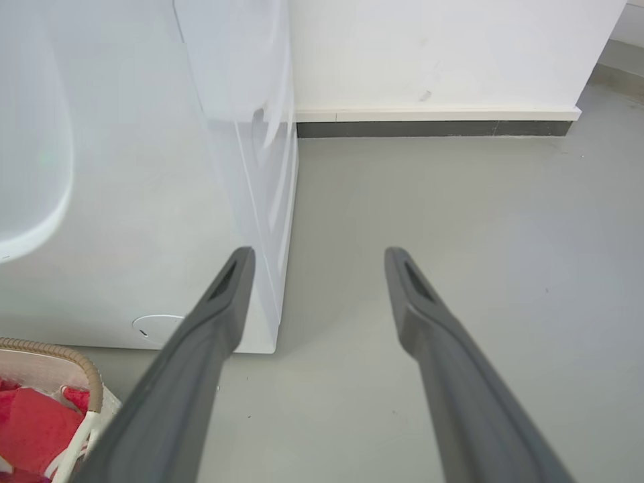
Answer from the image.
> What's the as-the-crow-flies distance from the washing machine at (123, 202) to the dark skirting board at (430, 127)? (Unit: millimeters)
759 millimeters.
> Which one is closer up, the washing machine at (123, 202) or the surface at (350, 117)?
The washing machine at (123, 202).
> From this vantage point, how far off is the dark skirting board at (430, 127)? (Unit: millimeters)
822 millimeters.
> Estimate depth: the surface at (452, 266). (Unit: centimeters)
58.6 centimeters.
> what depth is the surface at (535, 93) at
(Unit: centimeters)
75.4 centimeters.
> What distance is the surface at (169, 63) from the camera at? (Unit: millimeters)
167 millimeters.
